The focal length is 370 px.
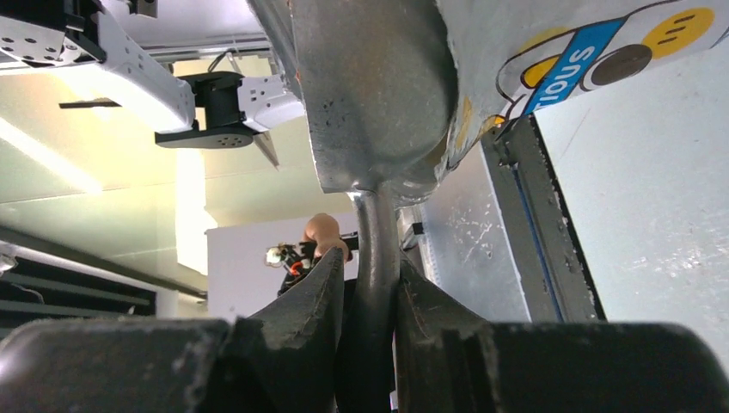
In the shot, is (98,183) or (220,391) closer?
(220,391)

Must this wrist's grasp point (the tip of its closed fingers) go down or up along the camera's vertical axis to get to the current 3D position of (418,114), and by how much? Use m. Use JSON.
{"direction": "up", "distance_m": 0.042}

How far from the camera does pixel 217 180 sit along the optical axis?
5.820 ft

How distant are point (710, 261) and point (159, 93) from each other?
0.519 meters

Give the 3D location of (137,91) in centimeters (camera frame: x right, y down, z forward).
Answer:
(-24.1, -12.1, 38.5)

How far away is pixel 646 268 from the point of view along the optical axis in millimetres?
292

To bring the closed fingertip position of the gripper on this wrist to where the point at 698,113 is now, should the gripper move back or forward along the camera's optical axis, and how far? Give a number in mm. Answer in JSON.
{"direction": "forward", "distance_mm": 89}

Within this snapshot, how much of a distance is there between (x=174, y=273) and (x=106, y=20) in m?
3.217

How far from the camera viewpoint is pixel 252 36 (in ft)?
2.514

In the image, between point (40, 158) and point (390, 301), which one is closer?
point (390, 301)

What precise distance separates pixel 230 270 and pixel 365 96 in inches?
86.22

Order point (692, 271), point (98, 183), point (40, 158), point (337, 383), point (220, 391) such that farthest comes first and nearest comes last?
point (98, 183)
point (40, 158)
point (692, 271)
point (337, 383)
point (220, 391)

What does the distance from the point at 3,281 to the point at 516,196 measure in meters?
2.766

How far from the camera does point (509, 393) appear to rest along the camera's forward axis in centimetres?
3.3

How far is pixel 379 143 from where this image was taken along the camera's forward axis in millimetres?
95

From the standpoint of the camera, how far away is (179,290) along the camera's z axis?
3704 millimetres

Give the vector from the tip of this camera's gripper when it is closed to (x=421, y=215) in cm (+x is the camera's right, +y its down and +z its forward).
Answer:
(13.1, 0.3, 75.1)

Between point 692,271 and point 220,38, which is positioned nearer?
point 692,271

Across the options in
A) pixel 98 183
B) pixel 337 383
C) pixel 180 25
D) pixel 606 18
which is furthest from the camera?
pixel 98 183

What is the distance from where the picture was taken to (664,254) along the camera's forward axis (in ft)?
0.901

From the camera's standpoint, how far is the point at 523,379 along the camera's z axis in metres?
0.032

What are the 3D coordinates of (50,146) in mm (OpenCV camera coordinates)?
(-1155, -219, 1330)

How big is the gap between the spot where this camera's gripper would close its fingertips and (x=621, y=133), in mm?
267

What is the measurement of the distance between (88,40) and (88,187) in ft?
5.538

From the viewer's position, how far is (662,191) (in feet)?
0.887

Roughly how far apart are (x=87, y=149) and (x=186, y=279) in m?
2.201

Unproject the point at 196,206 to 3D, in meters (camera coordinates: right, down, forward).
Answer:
(-0.931, 0.000, 2.004)
